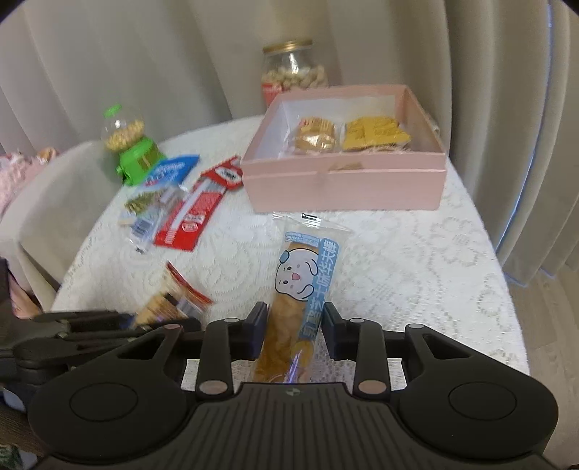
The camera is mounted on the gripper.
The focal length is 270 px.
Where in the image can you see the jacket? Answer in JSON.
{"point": null}
What's the depth of the point at <71, 325> in this frame, in centimeters? Answer in JSON.
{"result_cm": 15.2}
depth check: the long blue-and-white pastry stick pack beyond the point at <506, 152>? Answer in JSON.
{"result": false}
In this picture, how far from the camera is the point at <135, 205>, in centimeters? Answer in JSON.
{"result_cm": 35.5}
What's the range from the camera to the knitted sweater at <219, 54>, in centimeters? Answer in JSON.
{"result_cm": null}
Estimate how far from the lens the pink box at <344, 180> is. In centimeters, please. Answer in JSON.
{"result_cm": 25.4}
How far is it from the point at <93, 323> over to the yellow packet at <374, 133>, in centimeters? Answer in JSON.
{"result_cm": 36.8}
